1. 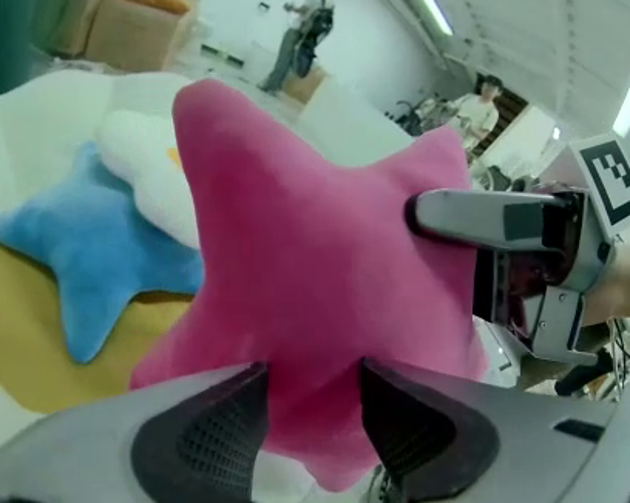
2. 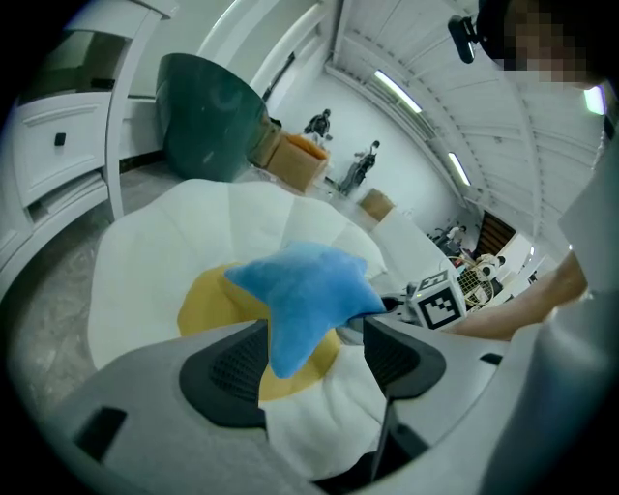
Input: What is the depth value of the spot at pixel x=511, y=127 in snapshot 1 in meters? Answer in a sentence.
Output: The depth is 3.14 meters.
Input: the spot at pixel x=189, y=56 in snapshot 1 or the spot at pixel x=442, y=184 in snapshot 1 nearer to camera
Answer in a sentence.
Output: It looks like the spot at pixel x=442, y=184 in snapshot 1 is nearer.
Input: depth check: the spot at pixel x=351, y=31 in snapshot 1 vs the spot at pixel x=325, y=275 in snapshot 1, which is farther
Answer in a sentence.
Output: My answer is the spot at pixel x=351, y=31 in snapshot 1.
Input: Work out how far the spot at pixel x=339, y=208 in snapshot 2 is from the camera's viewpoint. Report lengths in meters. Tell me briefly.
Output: About 2.35 meters.
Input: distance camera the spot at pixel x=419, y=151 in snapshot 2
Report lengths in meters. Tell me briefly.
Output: Around 3.28 meters.
